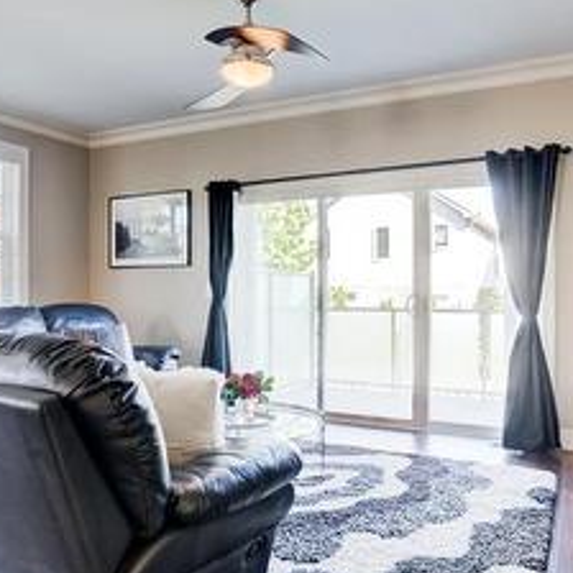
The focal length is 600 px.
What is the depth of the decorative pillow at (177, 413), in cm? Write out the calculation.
Opposite edges: (181, 367), (181, 463)
True span ≈ 29.5 cm
Span in pixels = 463 - 367 = 96 px
Distance from the camera = focal length * true span / span in pixels = 600 * 29.5 / 96 = 184.4 cm
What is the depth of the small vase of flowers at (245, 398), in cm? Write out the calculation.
Opposite edges: (247, 371), (247, 424)
True span ≈ 28.7 cm
Span in pixels = 424 - 371 = 53 px
Distance from the camera = focal length * true span / span in pixels = 600 * 28.7 / 53 = 324.9 cm
